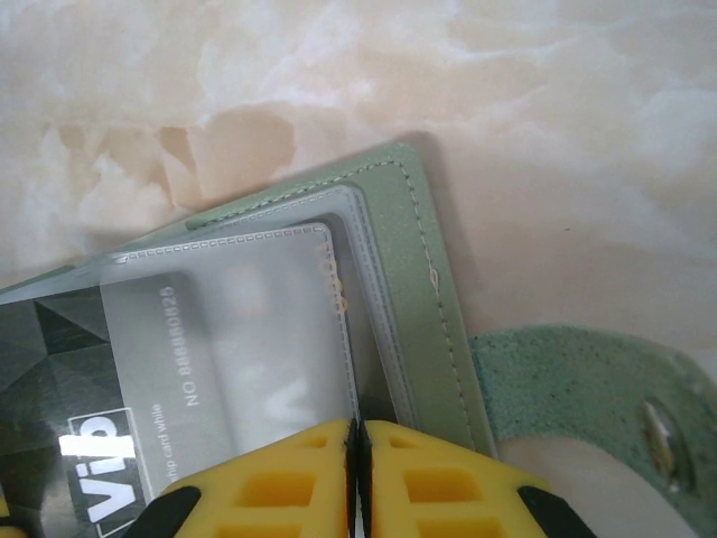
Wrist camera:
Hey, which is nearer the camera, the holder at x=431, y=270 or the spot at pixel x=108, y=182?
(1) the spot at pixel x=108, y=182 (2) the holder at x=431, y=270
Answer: 2
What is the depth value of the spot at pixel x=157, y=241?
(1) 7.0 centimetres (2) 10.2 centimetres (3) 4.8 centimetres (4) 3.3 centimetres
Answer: 2
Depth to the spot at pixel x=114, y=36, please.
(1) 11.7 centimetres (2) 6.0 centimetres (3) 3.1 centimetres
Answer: 1
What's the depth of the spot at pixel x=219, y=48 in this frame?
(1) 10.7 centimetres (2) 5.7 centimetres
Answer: 1
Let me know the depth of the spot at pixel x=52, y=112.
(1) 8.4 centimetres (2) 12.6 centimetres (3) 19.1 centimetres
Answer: 2
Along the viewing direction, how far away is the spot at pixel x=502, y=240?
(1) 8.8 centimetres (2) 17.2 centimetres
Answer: 1
